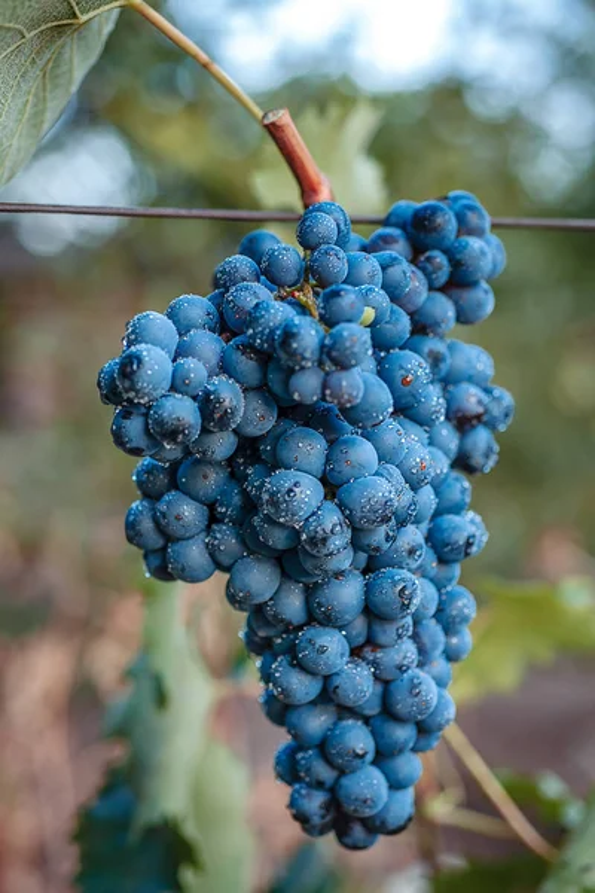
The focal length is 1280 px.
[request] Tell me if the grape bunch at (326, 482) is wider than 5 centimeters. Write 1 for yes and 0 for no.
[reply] 1
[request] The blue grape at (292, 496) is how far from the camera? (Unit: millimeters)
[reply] 323 millimeters
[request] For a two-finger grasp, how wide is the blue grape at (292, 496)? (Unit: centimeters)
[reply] 1.6 centimeters
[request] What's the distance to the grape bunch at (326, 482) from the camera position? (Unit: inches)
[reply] 13.2 inches
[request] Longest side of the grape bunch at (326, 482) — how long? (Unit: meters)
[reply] 0.172 meters
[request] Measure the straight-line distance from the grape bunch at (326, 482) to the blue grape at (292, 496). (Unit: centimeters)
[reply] 1.6 centimeters
